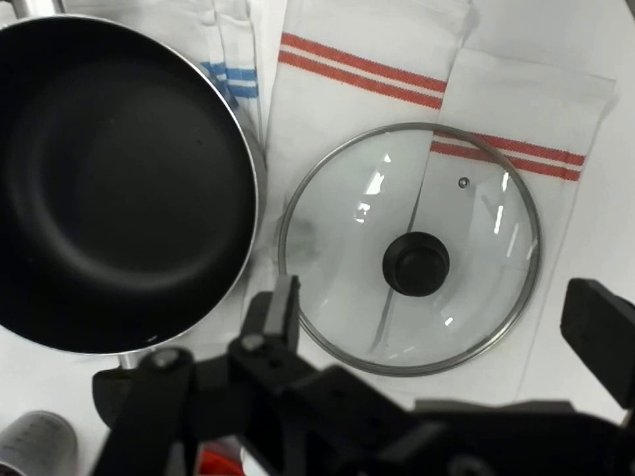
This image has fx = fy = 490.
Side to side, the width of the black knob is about 5.9 centimeters.
